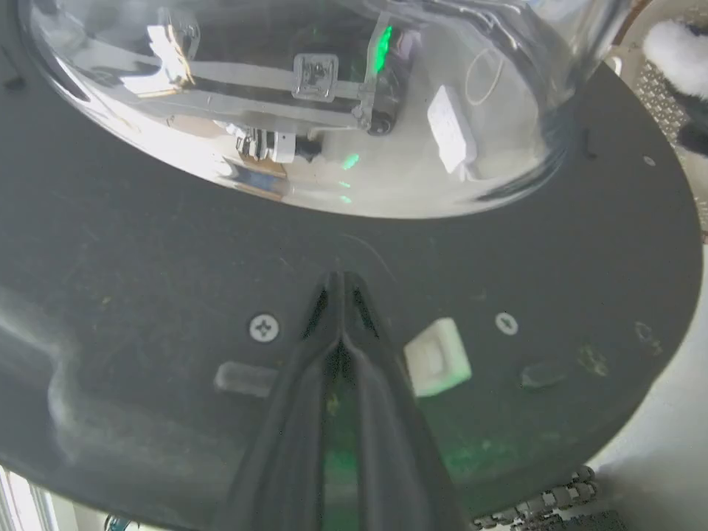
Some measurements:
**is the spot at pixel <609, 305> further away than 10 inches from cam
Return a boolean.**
false

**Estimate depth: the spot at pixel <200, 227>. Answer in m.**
approx. 0.124 metres

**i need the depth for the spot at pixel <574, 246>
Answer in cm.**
approx. 17.1 centimetres

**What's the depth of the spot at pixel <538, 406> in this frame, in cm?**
approx. 12.6 centimetres

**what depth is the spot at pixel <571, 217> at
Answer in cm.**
approx. 18.1 centimetres

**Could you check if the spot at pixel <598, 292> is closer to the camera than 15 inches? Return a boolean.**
true

